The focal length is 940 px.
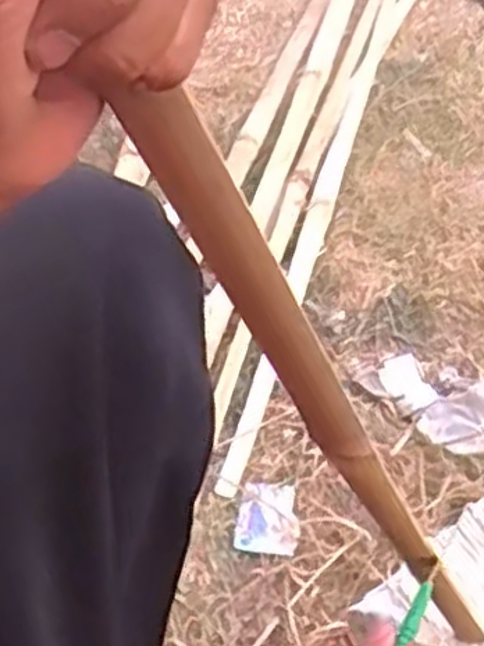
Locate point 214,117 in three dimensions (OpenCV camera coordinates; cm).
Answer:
(-3.0, -23.1, 105.6)

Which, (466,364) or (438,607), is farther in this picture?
(466,364)

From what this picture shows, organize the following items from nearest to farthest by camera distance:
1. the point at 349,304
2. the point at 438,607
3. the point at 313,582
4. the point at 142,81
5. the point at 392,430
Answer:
the point at 142,81 < the point at 438,607 < the point at 313,582 < the point at 392,430 < the point at 349,304

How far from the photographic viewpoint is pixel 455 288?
35.38 inches

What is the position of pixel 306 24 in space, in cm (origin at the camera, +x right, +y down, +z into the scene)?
(7.9, -36.3, 113.2)

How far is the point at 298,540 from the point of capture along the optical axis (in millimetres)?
747

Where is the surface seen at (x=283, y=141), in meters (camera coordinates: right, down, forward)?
(0.045, -0.196, 1.011)

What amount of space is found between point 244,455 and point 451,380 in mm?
202

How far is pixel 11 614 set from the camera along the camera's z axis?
35.2cm

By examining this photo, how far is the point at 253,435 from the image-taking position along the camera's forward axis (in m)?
0.817

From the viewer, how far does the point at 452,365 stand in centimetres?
85.3

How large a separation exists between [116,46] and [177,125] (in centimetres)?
3.7

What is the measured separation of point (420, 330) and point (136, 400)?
1.750 feet

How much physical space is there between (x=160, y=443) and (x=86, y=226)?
0.100 m

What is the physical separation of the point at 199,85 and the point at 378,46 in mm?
218

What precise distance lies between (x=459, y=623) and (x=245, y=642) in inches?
6.39

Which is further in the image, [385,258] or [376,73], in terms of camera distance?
[376,73]

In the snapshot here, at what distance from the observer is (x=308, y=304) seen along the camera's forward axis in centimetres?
89.7

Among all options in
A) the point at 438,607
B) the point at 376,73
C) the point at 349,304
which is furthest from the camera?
the point at 376,73

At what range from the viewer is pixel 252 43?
1127mm

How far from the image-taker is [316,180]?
0.971 meters

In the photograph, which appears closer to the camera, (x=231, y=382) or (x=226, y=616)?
(x=226, y=616)

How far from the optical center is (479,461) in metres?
0.760
